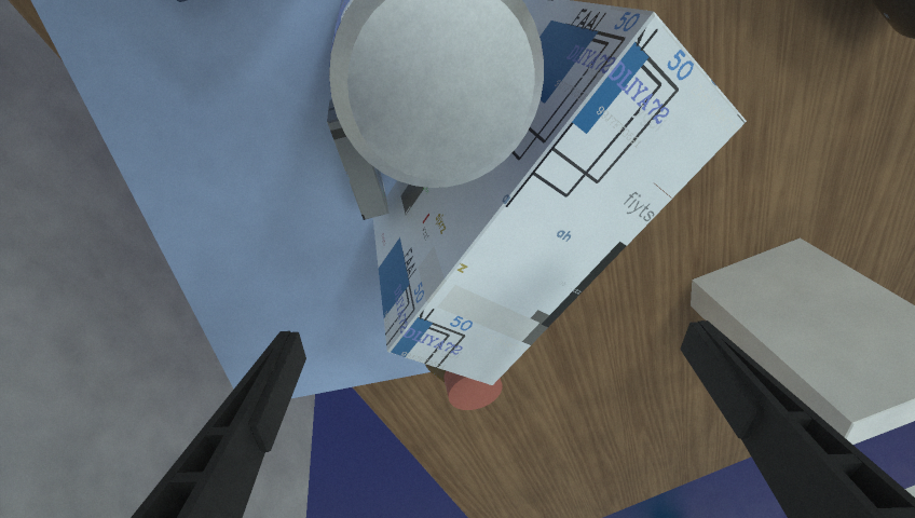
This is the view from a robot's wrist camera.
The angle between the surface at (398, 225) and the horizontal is 90°.
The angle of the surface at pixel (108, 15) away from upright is 90°.
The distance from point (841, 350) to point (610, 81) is 28 cm.
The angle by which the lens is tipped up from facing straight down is 37°.
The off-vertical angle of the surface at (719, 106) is 90°.
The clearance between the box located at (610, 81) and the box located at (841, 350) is 21 cm.
